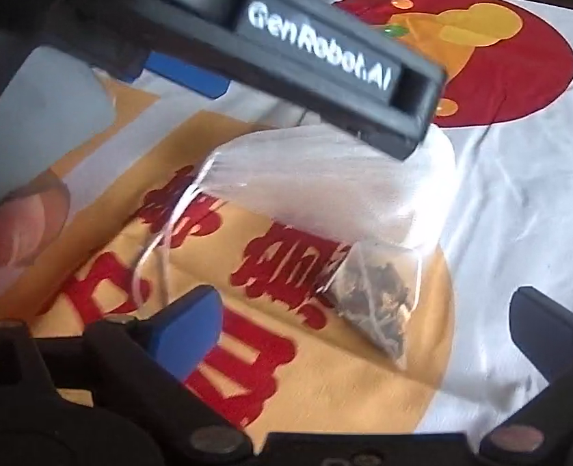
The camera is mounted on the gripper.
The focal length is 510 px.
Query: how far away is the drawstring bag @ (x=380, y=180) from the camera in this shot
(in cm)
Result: about 22.7 centimeters
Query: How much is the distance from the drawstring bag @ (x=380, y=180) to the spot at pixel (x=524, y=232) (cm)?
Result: about 7.7 centimeters
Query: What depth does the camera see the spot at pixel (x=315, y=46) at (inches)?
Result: about 4.0 inches
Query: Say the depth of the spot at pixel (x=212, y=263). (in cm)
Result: about 24.3 centimeters
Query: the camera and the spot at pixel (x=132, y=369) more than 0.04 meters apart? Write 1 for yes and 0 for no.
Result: 1
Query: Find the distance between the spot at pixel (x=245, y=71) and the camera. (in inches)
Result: about 4.0 inches
